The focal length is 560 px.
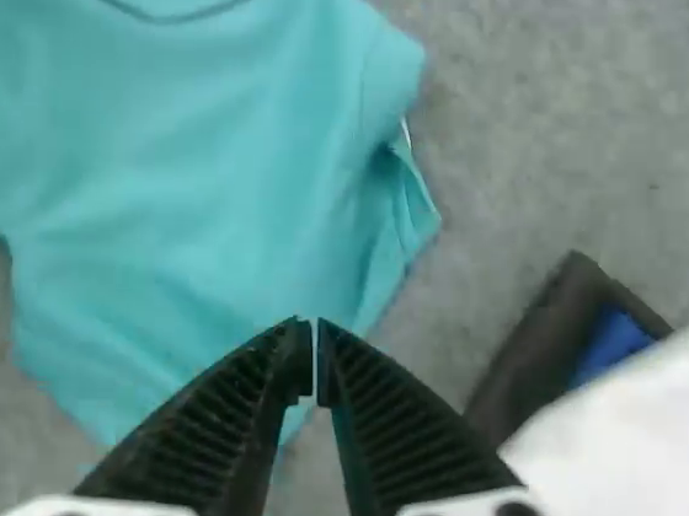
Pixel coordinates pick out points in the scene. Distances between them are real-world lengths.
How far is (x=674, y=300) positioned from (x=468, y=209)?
0.12 meters

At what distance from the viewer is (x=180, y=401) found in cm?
10.1

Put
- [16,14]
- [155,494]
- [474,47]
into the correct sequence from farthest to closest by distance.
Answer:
1. [474,47]
2. [16,14]
3. [155,494]

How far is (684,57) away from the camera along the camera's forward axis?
0.892 ft

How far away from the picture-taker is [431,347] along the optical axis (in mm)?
252

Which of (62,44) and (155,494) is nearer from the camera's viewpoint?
(155,494)

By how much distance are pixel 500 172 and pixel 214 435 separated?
0.20 m

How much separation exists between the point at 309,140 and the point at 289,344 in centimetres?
13.0

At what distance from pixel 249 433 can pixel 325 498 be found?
17.0 cm

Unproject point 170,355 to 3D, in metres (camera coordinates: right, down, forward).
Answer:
(-0.071, 0.040, 0.227)

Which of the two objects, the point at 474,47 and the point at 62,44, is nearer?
the point at 62,44

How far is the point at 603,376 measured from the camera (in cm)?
22.4

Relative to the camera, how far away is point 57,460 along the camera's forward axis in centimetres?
22.1

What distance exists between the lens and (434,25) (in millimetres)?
242

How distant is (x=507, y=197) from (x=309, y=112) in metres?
0.10

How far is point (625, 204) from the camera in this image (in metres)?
0.27

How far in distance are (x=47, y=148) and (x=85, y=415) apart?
0.10m

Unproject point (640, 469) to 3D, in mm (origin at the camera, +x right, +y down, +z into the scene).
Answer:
(114, 82, 216)

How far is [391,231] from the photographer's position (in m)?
0.24

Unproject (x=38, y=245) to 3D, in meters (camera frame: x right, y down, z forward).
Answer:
(-0.116, -0.005, 0.213)

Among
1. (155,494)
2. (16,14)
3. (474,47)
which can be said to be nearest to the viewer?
(155,494)

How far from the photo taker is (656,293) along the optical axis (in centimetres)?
27.8

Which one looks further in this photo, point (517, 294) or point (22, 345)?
point (517, 294)
